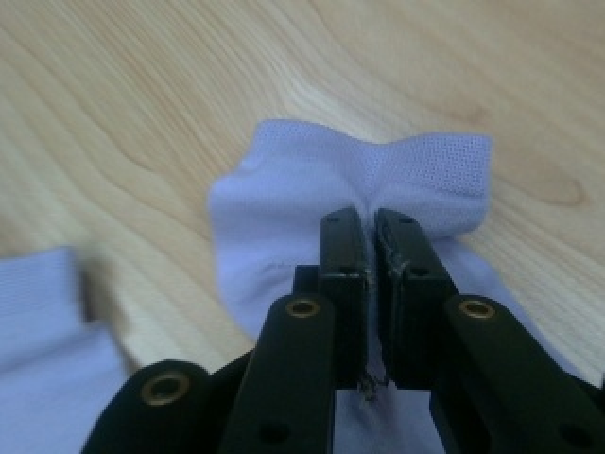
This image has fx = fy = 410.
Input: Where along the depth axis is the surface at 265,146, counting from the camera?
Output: about 0.100 metres
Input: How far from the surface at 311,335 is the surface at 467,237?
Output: about 0.080 metres
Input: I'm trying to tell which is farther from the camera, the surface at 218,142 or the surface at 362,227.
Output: the surface at 218,142
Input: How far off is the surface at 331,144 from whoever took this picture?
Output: about 0.100 metres
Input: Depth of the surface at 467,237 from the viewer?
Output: about 0.125 metres
